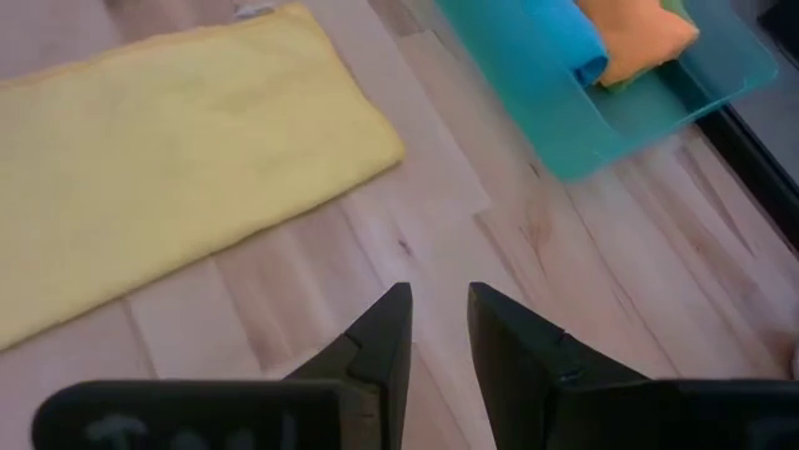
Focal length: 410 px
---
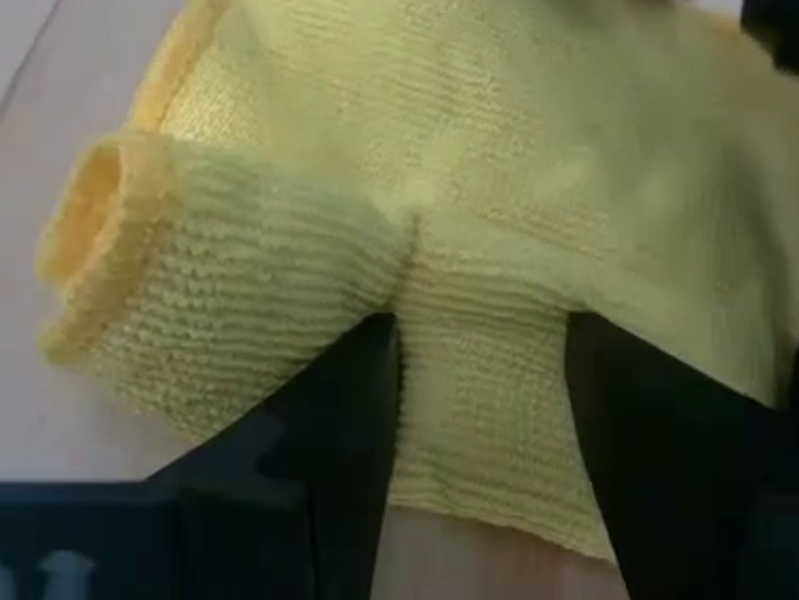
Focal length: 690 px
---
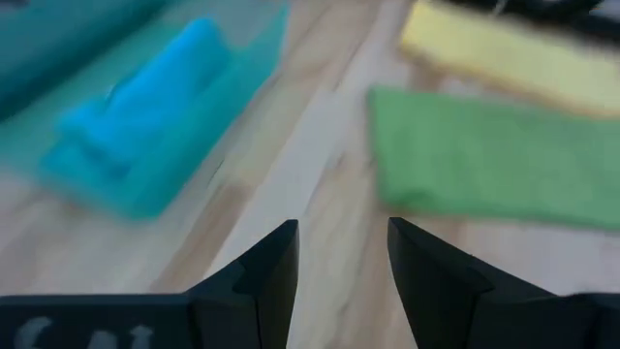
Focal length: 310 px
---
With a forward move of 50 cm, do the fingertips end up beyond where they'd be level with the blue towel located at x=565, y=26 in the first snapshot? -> yes
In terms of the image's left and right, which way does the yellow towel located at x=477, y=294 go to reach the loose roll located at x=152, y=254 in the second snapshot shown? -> left
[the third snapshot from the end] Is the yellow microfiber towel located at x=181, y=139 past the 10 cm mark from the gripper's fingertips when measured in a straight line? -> yes
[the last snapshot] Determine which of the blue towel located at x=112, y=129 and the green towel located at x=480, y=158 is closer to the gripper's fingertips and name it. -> blue towel
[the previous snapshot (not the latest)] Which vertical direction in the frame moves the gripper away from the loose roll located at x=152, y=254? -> down
